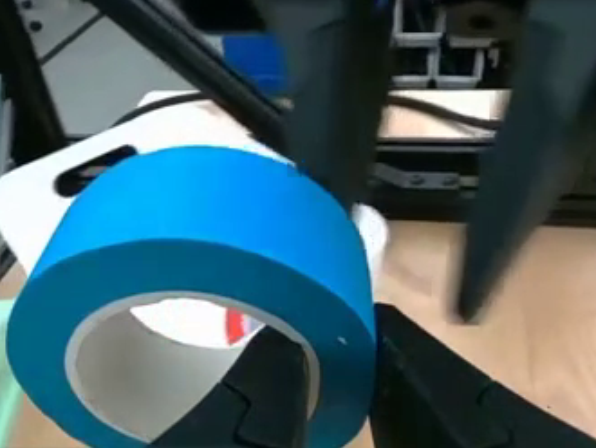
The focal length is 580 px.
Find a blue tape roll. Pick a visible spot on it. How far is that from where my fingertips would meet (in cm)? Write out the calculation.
Where the fingertips would meet: pixel (332, 330), depth ≈ 10.9 cm
Blue tape roll: pixel (203, 221), depth ≈ 8.4 cm
Forward = object depth - fingertip depth = 8.4 - 10.9 = -2.5 cm
Right of the fingertips ≈ -2.1 cm
Down from the fingertips ≈ -2.0 cm
Distance = √(forward² + right² + down²) = √((-2.5)² + (-2.1)² + (-2.0)²) = 3.8 cm
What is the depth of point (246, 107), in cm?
35.7
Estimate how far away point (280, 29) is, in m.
0.128
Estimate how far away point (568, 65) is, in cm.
10.1
